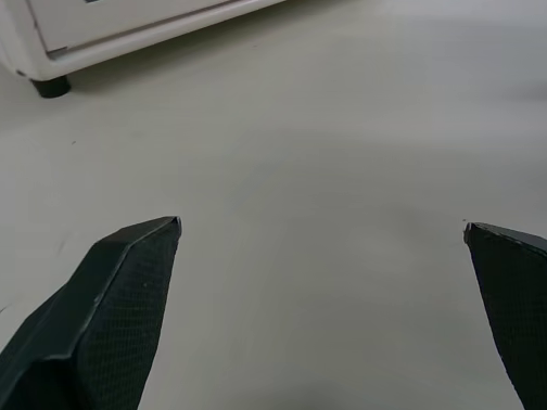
Is the camera more than 1 inch away from pixel (145, 311)?
Yes
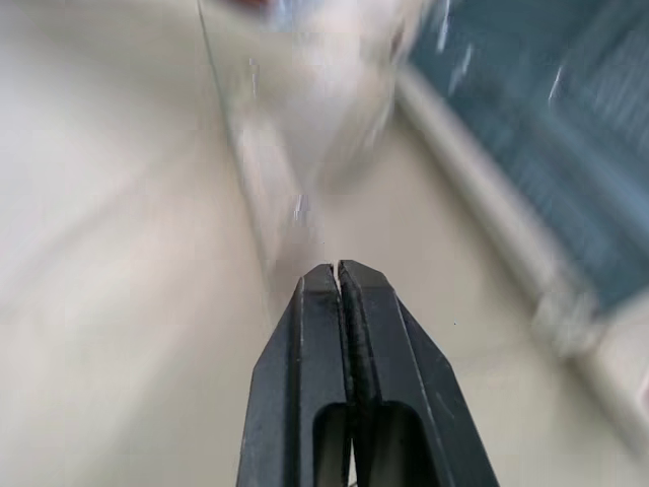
Is the camera more than 5 inches away from pixel (360, 408)?
No
